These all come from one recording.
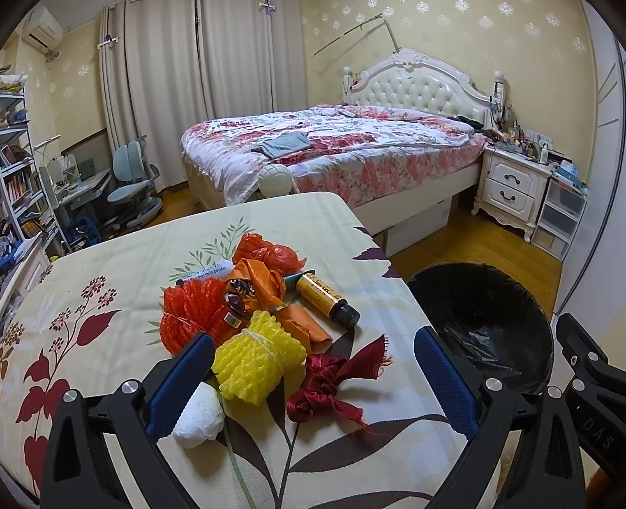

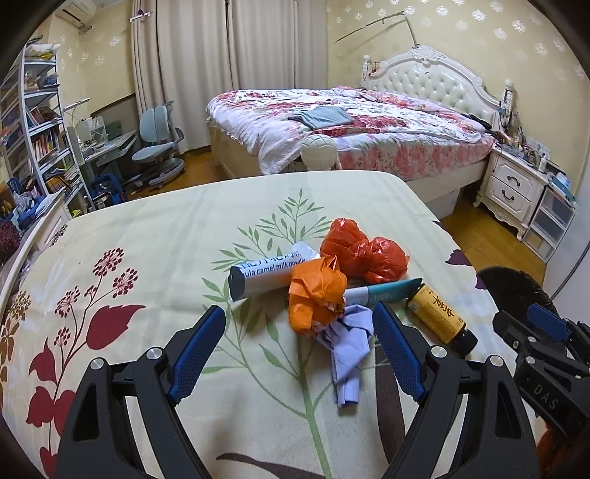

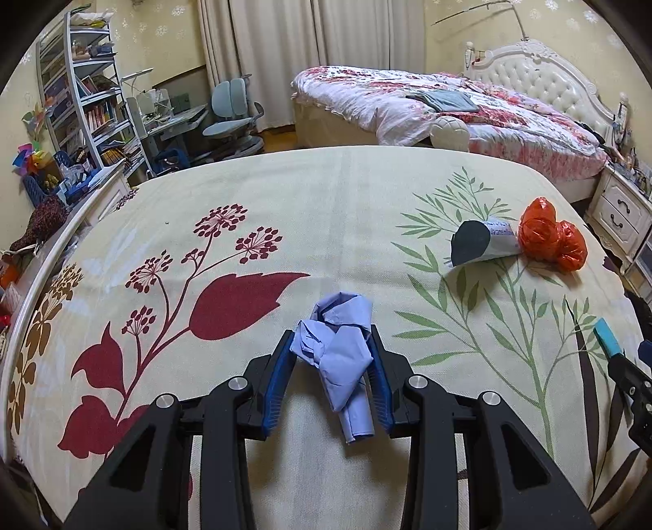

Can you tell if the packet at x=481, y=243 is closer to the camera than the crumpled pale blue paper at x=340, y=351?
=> no
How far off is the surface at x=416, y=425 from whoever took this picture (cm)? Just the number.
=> 6.1
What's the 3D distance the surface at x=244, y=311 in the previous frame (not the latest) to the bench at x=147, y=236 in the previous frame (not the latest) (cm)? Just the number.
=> 18.7
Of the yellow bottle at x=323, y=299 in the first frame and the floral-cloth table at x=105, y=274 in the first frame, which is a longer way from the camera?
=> floral-cloth table
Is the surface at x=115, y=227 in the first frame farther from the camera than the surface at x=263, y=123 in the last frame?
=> no
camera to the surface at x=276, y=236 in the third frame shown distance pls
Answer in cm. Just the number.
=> 19.5
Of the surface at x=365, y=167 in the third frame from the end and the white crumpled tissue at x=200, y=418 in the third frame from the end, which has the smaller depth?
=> white crumpled tissue at x=200, y=418 in the third frame from the end
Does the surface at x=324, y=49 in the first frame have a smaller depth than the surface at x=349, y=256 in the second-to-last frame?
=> no
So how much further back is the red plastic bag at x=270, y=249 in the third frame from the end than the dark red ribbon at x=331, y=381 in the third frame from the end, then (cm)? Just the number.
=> 11.2
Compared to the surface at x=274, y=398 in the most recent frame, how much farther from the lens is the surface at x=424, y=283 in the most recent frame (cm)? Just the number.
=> 7.3
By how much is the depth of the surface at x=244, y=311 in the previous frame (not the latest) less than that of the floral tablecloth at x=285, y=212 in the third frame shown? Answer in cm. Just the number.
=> 4.5
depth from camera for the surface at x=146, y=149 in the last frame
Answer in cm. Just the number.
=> 132.7
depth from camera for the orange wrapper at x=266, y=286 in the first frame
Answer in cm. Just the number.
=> 20.2
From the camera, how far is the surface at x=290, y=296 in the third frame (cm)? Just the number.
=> 15.4
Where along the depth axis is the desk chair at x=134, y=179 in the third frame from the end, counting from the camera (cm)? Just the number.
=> 193.5
